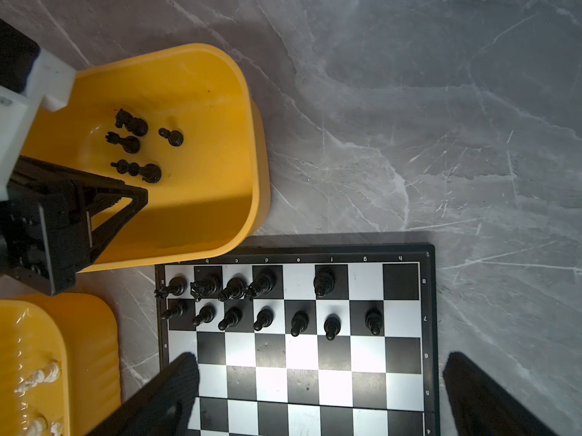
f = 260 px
- Which way should you move, and how far in each direction, so you point directly at the board at pixel (307, 393), in cm? A rough figure will do. Format: JSON Use signs: + is right and up.
- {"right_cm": -1, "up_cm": -17}
- Relative to my gripper, is the black pawn at pixel (234, 314) on the left or the right? Format: JSON
- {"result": "left"}
- How far is the fingertip position from the black chessman at pixel (176, 287), in cm? A rough figure will do. Format: JSON
- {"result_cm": 21}
- Distance the end effector must still advance to draw even with the black pawn at pixel (234, 314), in cm? A rough figure will do. Format: JSON
- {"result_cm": 13}
- How far to go forward till I'm level with the board at pixel (307, 393), in cm? A rough figure will do. Format: JSON
- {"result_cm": 9}
